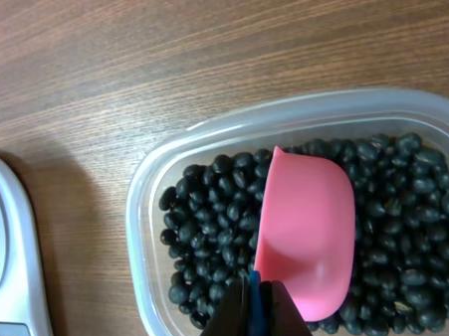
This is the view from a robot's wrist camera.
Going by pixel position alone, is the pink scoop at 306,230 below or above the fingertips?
Above

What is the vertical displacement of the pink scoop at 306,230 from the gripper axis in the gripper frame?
Up: 0.3 cm

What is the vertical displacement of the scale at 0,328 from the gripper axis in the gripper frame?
Down: 17.3 cm

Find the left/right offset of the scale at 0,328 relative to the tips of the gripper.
Left: 23.4 cm

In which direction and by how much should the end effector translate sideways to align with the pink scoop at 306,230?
Right: 1.8 cm

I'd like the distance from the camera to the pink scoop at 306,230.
Approx. 12.1 cm

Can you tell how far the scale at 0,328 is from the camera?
Approx. 29.0 cm

